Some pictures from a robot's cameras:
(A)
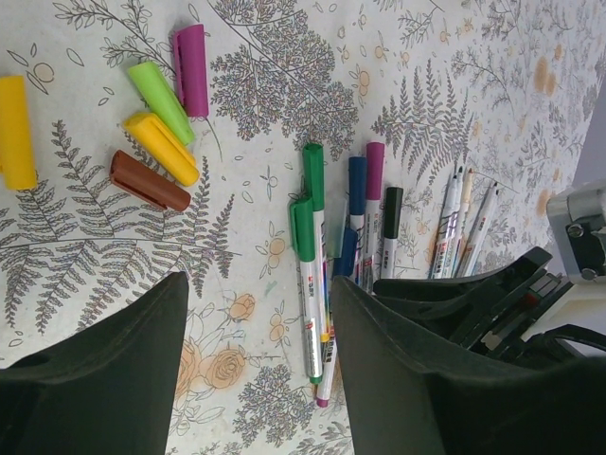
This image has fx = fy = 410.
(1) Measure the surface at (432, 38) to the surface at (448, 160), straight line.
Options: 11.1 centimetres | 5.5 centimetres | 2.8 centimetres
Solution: 11.1 centimetres
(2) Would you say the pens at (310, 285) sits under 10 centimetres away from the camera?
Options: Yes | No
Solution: No
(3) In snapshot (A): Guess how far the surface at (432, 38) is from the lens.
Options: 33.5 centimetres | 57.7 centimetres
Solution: 33.5 centimetres
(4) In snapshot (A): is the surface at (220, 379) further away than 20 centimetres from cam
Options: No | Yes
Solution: Yes
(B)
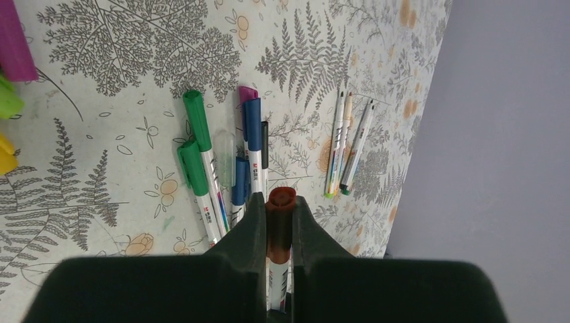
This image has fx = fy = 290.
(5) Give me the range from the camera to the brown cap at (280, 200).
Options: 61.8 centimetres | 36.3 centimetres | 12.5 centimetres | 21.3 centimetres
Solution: 12.5 centimetres
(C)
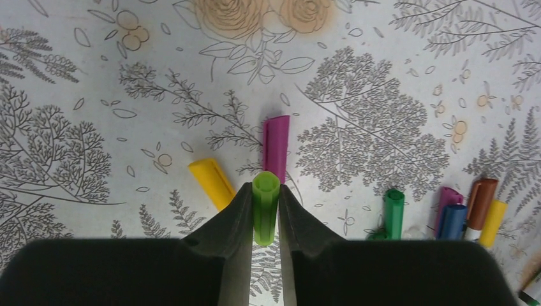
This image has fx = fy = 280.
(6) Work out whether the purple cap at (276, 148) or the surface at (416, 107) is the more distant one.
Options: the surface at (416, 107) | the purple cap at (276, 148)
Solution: the surface at (416, 107)
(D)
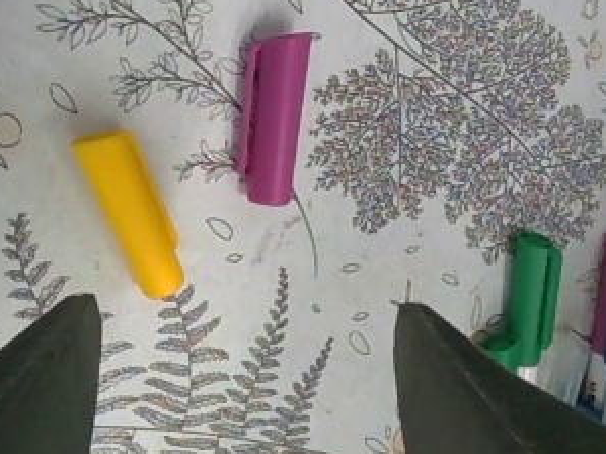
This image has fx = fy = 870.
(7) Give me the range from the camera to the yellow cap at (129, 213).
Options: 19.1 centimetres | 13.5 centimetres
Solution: 19.1 centimetres
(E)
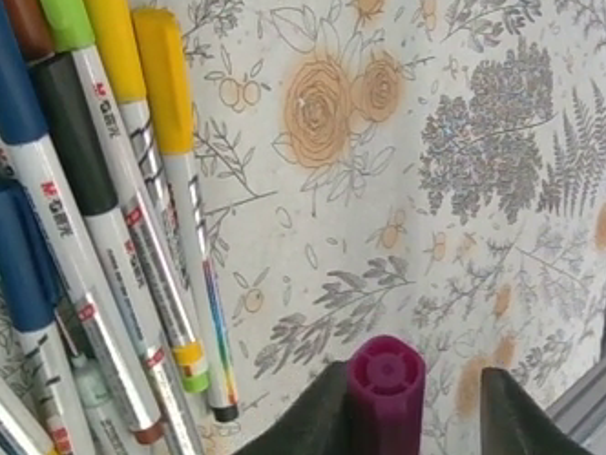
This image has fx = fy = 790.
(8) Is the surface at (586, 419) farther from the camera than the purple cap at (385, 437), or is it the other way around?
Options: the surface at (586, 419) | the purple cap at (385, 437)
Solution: the surface at (586, 419)
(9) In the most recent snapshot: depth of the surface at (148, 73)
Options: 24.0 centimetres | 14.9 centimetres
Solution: 24.0 centimetres
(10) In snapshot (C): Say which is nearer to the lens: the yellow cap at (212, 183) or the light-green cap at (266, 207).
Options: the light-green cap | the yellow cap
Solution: the light-green cap
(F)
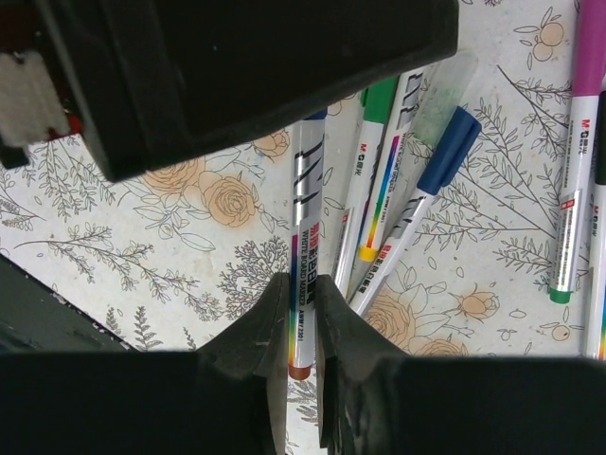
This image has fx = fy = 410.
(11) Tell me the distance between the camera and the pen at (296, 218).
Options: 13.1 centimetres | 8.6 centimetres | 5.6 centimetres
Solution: 13.1 centimetres
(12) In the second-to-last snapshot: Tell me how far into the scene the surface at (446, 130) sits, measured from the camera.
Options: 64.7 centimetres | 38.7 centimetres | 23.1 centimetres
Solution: 38.7 centimetres
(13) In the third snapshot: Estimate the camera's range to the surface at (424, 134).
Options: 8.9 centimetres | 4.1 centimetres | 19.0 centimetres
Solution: 19.0 centimetres
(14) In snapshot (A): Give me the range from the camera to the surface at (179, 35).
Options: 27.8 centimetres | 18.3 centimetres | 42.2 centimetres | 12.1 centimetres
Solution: 18.3 centimetres
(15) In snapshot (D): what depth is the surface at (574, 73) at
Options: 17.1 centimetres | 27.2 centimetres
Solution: 27.2 centimetres
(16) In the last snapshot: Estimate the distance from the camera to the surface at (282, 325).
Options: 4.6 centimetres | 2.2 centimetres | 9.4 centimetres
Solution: 9.4 centimetres
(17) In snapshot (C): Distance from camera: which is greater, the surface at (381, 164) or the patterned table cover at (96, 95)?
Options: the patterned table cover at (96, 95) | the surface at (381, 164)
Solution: the surface at (381, 164)
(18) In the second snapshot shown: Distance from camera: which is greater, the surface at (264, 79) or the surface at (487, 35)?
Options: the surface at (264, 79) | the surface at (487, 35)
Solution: the surface at (487, 35)
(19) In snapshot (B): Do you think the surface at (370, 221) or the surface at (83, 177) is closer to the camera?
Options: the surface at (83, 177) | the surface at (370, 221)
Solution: the surface at (83, 177)
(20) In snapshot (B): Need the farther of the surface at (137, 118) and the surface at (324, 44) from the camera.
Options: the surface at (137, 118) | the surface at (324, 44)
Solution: the surface at (324, 44)
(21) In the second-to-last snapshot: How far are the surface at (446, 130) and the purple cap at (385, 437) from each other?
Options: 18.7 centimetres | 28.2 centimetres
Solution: 28.2 centimetres
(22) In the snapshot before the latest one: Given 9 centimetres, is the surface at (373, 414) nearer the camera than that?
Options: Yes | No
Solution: No
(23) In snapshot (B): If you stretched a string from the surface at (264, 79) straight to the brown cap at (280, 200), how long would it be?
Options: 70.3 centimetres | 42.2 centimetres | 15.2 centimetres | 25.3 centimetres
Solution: 15.2 centimetres
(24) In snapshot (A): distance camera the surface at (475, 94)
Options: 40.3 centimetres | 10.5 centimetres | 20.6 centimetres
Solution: 40.3 centimetres
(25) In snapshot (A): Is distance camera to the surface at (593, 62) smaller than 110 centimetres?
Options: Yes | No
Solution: Yes
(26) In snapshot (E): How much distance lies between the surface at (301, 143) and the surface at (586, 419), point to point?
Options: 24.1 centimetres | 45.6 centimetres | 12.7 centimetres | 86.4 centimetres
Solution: 45.6 centimetres
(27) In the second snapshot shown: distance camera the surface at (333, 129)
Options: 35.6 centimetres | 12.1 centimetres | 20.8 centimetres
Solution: 35.6 centimetres
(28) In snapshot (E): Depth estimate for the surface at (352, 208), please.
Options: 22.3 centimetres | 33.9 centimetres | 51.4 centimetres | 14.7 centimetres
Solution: 33.9 centimetres
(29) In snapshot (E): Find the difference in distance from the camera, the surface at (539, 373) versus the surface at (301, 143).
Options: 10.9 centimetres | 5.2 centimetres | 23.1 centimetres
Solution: 23.1 centimetres
